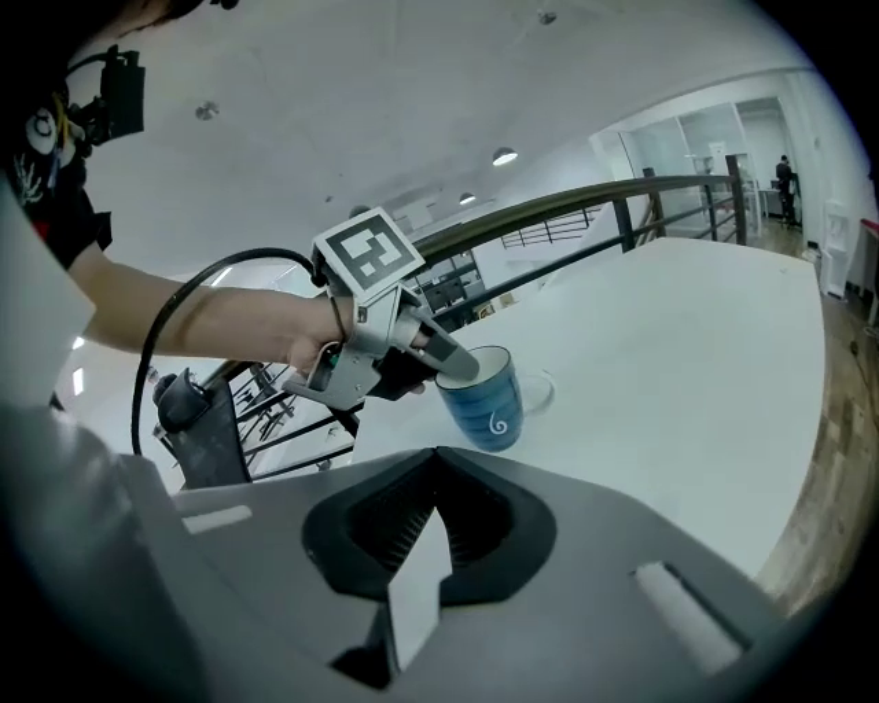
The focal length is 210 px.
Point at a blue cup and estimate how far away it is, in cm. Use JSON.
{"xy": [488, 405], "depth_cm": 17.7}
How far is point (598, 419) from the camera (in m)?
0.184
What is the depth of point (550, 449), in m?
0.185
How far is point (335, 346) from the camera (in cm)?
15.3
